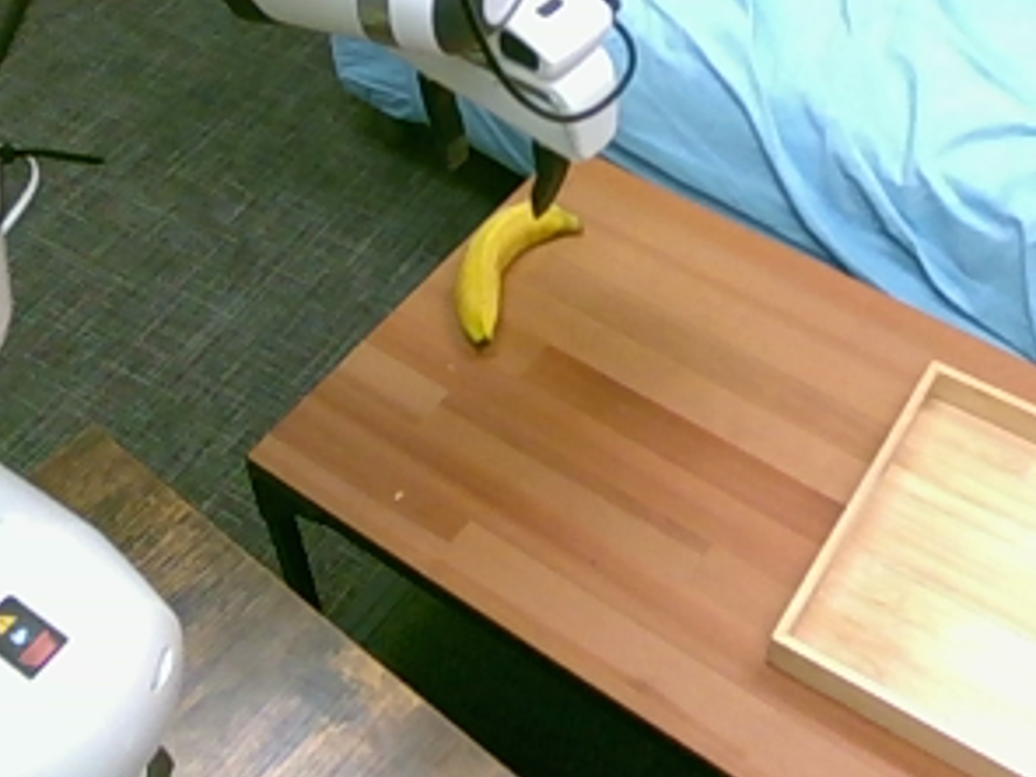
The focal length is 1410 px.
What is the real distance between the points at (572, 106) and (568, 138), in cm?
3.8
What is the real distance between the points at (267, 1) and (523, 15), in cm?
16.3
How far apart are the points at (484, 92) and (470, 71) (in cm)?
1.7
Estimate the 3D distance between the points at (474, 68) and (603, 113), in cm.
10.2
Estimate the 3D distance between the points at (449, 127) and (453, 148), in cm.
2.2
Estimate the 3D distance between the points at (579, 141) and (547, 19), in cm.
9.0
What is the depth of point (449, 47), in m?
0.797
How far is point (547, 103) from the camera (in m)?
0.934
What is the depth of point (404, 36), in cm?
79.6
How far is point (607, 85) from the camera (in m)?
0.919
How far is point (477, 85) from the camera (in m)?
0.977
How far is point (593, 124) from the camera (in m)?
0.924
